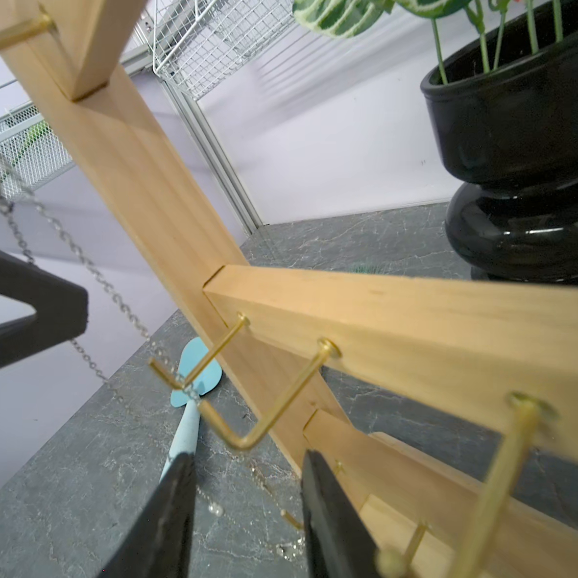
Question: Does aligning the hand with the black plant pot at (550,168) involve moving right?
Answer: yes

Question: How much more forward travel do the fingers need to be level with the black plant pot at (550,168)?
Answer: Approx. 0.103 meters.

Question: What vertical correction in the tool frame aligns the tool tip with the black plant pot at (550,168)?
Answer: 0.064 meters up.

